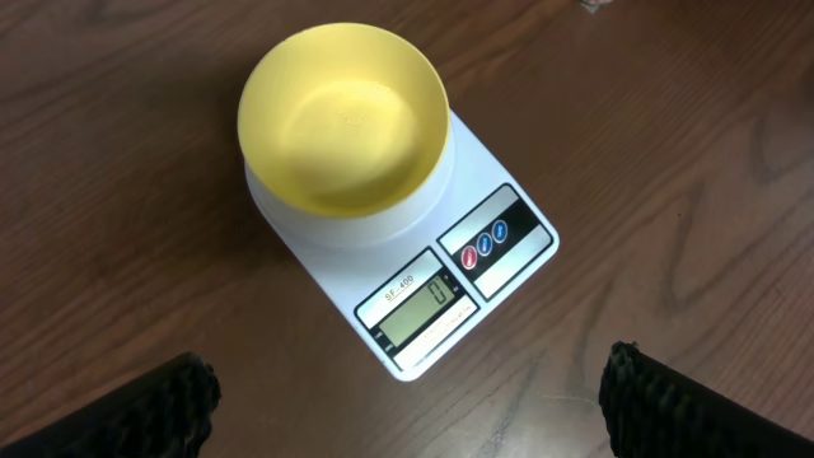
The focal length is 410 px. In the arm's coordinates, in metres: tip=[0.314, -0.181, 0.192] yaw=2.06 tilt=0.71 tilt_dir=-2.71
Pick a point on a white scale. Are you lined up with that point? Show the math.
White scale: pixel (458, 272)
Where the gripper would land if lowered straight down: (392, 349)
Error right in the image ~ 0.044 m
Error up in the image ~ 0.050 m
Image right, in the arm's axes = (cos(yaw), sin(yaw)) = (cos(2.06), sin(2.06)) = (-0.470, 0.883)
Image up, in the arm's axes = (-sin(yaw), cos(yaw)) = (-0.883, -0.470)
Move = error right * image right + error up * image up = 0.044 * (-0.470, 0.883) + 0.050 * (-0.883, -0.470) = (-0.065, 0.015) m
Target = tip + move = (0.314, -0.181) + (-0.065, 0.015) = (0.249, -0.166) m
Distance to move = sqrt((-0.065)**2 + 0.015**2) = 0.067 m
Lined up (within 0.02 m)? 0.067 >= 0.02, so no
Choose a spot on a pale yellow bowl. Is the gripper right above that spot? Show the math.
Pale yellow bowl: pixel (345, 121)
Where the gripper would land if lowered straight down: (392, 349)
Error right in the image ~ -0.036 m
Error up in the image ~ 0.146 m
Image right, in the arm's axes = (cos(yaw), sin(yaw)) = (cos(2.06), sin(2.06)) = (-0.470, 0.883)
Image up, in the arm's axes = (-sin(yaw), cos(yaw)) = (-0.883, -0.470)
Move = error right * image right + error up * image up = -0.036 * (-0.470, 0.883) + 0.146 * (-0.883, -0.470) = (-0.112, -0.100) m
Target = tip + move = (0.314, -0.181) + (-0.112, -0.100) = (0.202, -0.281) m
Distance to move = sqrt((-0.112)**2 + (-0.100)**2) = 0.150 m
Lined up (within 0.02 m)? 0.150 >= 0.02, so no
